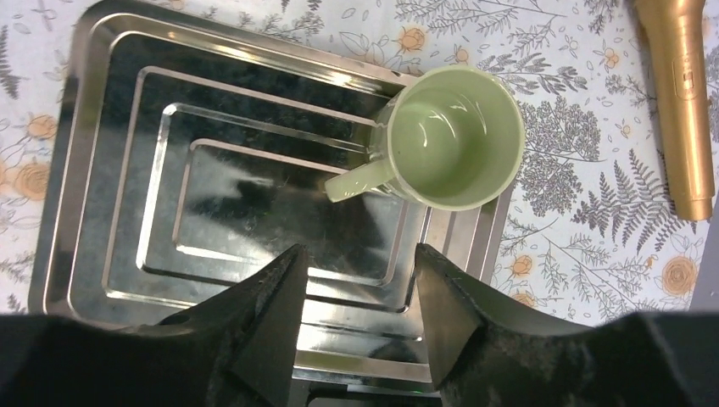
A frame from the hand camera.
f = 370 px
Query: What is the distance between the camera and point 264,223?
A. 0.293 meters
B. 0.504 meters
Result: A
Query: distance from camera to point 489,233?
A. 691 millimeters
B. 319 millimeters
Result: B
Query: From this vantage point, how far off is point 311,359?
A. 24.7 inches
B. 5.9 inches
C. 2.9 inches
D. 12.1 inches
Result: D
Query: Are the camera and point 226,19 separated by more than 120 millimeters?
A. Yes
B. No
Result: A
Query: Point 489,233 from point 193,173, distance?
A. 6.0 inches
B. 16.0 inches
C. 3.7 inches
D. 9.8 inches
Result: D
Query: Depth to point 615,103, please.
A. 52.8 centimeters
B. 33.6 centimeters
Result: B
